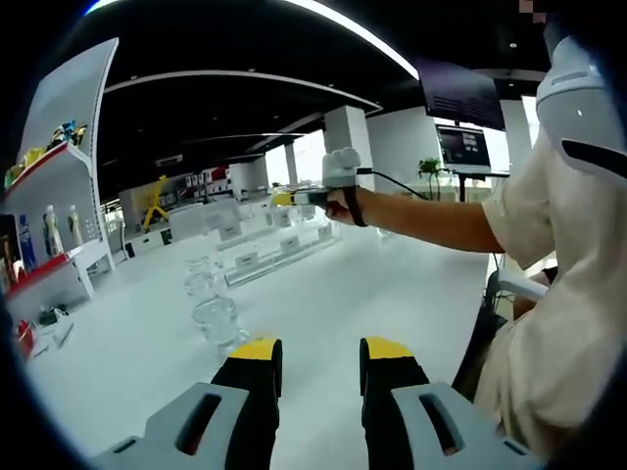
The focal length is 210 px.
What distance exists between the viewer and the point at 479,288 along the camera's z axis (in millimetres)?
241

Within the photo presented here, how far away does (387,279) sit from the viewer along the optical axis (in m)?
0.329

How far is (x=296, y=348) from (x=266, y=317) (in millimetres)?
80

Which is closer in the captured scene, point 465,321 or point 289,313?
point 465,321

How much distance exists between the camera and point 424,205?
0.329 meters

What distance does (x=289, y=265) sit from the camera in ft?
1.471

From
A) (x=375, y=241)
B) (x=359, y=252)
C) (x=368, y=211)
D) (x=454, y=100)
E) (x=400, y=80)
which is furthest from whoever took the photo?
(x=400, y=80)

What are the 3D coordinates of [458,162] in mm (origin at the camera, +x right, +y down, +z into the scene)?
(703, -390, 825)

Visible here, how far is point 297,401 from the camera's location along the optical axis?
0.141 meters

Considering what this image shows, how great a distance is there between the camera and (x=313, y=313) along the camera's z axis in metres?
0.274

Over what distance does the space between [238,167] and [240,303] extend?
5668mm

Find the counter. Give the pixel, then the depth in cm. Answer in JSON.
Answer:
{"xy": [372, 284], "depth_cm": 32.4}

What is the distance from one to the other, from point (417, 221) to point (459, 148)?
85.9 cm

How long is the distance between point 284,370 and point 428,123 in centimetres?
534.6

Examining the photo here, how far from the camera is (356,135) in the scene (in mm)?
4282

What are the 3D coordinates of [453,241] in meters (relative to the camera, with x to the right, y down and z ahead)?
(0.231, 0.005, 0.304)

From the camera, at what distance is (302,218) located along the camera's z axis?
1.746 feet

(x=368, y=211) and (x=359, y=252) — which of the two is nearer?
(x=368, y=211)
